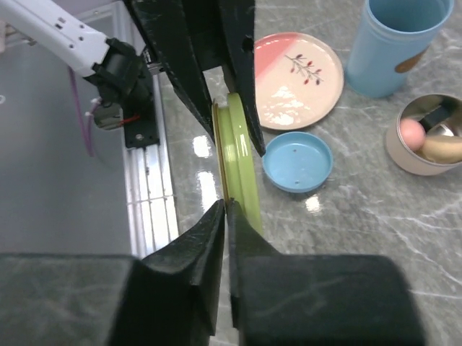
[request] Is the small blue dish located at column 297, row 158 within a radius of 20 in around the gripper fingertips?
[reply] Yes.
[request] How far away from the fingertips is the tall blue cup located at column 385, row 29?
[reply] Approx. 14.2 in.
